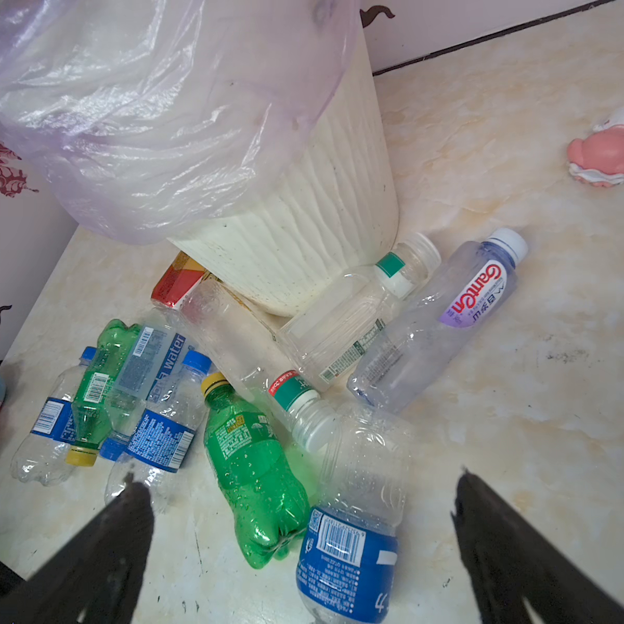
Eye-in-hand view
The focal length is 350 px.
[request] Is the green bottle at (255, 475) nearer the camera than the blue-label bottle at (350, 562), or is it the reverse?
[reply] Should be the blue-label bottle.
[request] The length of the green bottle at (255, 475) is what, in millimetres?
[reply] It measures roughly 148 mm.
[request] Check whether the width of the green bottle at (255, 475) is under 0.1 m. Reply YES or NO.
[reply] YES.
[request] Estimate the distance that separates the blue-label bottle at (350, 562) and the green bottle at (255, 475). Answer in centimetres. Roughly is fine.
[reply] Just about 9 cm.
